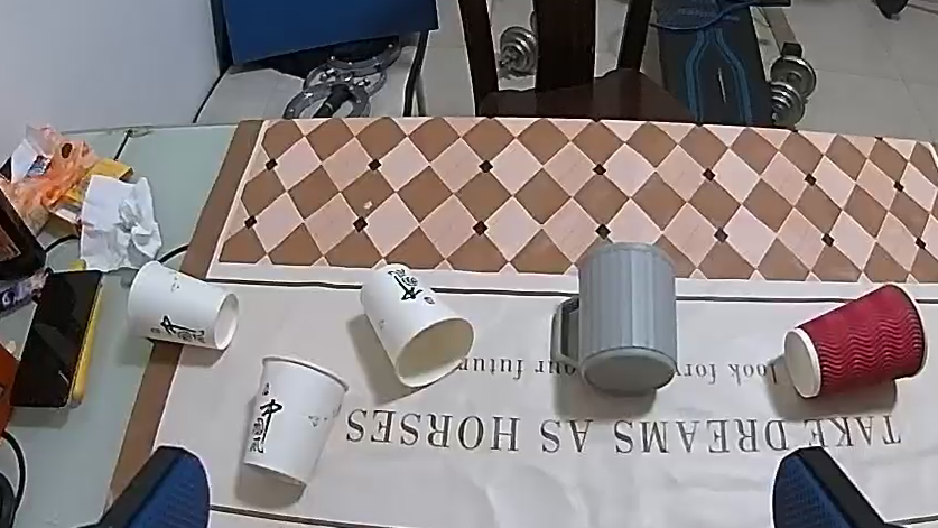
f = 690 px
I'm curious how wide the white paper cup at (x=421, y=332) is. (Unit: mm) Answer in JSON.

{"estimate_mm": 59}

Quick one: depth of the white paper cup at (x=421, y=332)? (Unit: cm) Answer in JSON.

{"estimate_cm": 53.0}

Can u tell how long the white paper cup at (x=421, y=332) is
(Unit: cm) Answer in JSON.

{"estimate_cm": 10.4}

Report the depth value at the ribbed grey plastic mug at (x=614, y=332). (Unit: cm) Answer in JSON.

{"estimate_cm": 52.1}

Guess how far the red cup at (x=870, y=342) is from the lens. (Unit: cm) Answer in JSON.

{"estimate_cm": 50.4}

